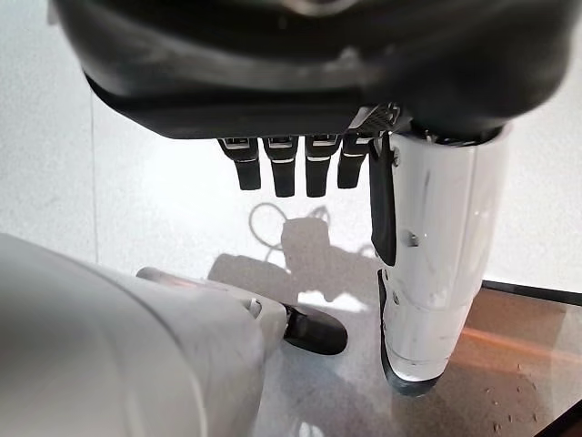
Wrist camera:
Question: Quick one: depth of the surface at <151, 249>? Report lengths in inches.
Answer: The depth of the surface at <151, 249> is 22.0 in.

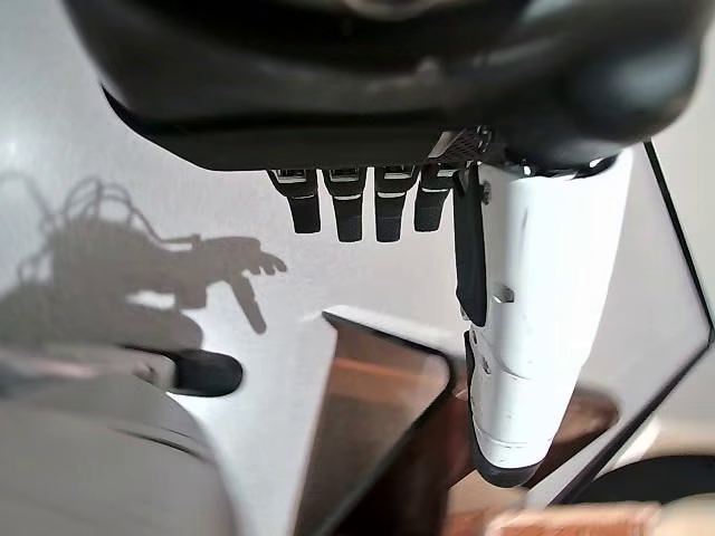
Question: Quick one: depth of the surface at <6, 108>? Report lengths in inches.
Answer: The depth of the surface at <6, 108> is 19.1 in.

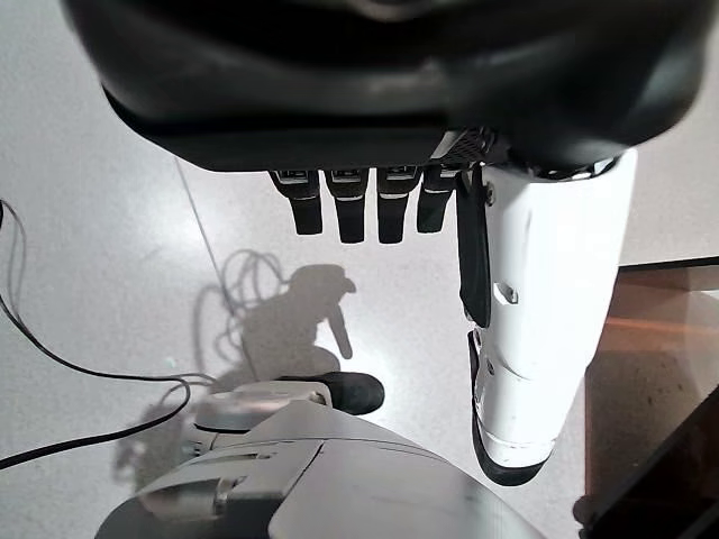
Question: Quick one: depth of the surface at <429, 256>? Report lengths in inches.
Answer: The depth of the surface at <429, 256> is 24.5 in.

